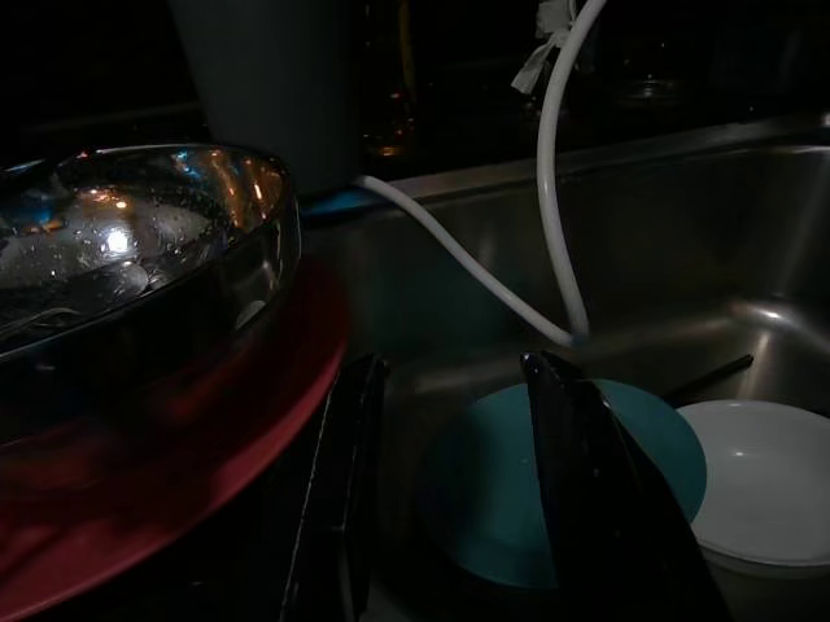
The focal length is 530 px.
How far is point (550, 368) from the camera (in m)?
0.095
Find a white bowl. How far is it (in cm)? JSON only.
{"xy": [761, 524], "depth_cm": 36.6}
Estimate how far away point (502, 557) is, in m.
0.352
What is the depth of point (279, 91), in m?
0.336
